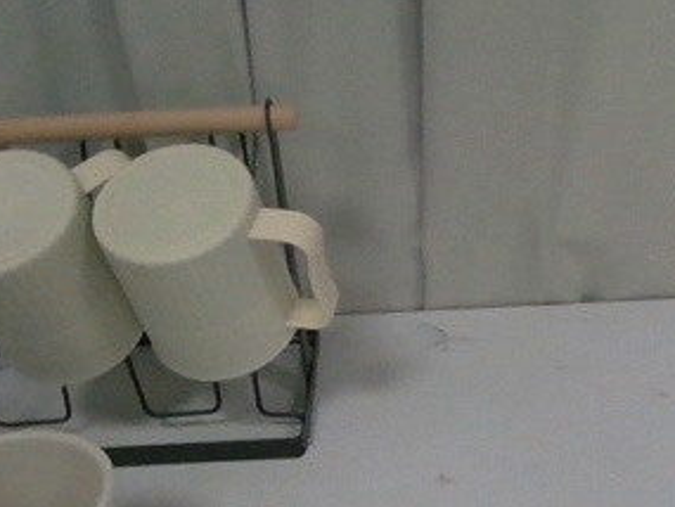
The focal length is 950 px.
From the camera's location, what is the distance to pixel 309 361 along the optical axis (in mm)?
592

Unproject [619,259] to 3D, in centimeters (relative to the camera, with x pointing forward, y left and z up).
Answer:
(61.6, -18.9, -0.4)

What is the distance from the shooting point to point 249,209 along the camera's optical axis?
0.440 m

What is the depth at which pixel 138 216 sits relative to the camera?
445 millimetres

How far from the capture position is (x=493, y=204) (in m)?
0.589

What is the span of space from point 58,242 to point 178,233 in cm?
5.4

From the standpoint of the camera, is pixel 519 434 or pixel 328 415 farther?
pixel 328 415

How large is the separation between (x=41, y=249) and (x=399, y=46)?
0.224m

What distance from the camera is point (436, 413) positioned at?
0.548m

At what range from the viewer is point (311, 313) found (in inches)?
19.33

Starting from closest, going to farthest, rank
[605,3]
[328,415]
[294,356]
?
[605,3], [328,415], [294,356]

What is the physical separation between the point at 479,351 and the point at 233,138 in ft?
0.679

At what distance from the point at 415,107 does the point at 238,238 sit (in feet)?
0.557

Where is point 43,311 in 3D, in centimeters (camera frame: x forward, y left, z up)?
(45.9, 13.5, -2.8)

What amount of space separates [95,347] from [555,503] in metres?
0.245

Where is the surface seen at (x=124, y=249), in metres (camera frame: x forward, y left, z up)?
(0.436, 0.093, 0.001)

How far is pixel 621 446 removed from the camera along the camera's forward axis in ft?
1.647

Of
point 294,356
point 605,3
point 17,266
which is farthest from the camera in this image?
point 294,356

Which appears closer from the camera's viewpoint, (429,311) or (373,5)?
(373,5)

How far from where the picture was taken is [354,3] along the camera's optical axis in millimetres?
523

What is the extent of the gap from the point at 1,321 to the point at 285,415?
0.163 metres

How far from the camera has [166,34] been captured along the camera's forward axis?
20.97 inches

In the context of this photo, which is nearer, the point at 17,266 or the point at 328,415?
the point at 17,266
